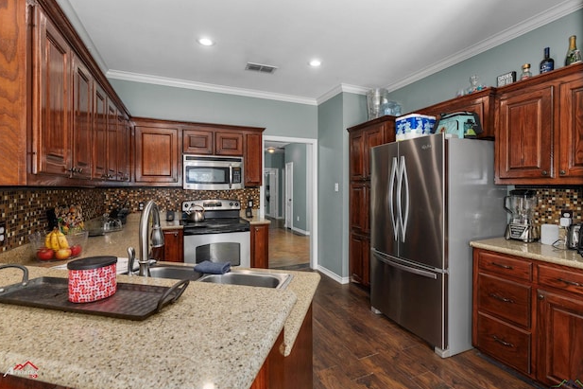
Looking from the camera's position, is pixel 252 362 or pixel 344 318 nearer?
pixel 252 362

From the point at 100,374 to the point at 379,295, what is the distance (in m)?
2.96

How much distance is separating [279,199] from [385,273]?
7159mm

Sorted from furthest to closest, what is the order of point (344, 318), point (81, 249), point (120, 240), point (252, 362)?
point (344, 318) > point (120, 240) > point (81, 249) > point (252, 362)

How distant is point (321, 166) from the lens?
4.68m

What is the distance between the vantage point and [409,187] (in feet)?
8.67

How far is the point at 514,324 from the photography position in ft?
6.94

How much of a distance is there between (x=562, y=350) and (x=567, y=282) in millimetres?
430

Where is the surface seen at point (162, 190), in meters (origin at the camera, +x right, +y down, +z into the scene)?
(-1.72, -0.05, 3.94)

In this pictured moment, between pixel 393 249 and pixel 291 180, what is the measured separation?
6035 mm

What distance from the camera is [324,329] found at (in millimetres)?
2810

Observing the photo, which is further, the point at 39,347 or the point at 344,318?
the point at 344,318

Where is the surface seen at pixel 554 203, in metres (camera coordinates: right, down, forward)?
(2.10, 0.08, 2.37)

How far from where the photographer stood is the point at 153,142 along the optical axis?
12.0ft

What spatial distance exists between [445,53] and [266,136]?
2469mm

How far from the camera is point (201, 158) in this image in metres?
3.80

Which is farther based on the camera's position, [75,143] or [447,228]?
[447,228]

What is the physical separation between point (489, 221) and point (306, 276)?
6.31 feet

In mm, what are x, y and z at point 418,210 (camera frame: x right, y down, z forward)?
(1094, 139, 2564)

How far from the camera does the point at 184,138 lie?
12.3 ft

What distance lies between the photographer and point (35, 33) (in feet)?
4.06

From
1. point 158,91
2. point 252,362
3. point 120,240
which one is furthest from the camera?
point 158,91

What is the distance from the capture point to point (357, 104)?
4.21 meters
